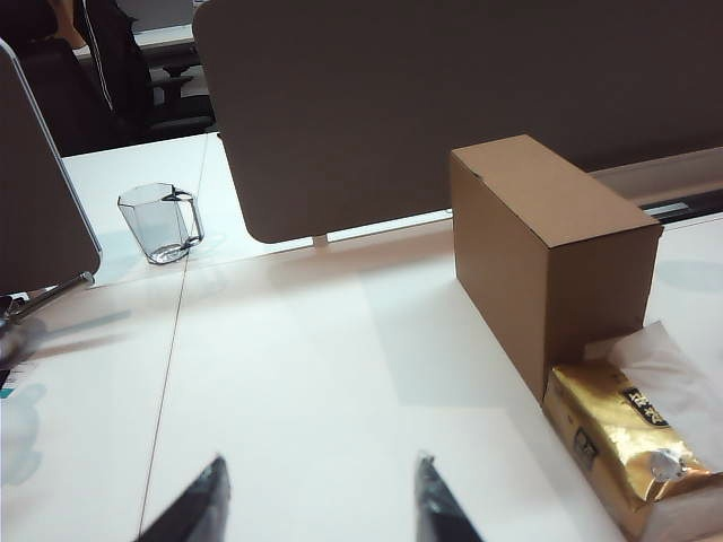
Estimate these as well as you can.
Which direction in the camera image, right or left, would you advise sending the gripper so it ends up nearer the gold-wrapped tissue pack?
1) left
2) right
2)
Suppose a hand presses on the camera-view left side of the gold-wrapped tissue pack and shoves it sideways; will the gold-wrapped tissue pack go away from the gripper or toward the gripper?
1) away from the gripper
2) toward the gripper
1)
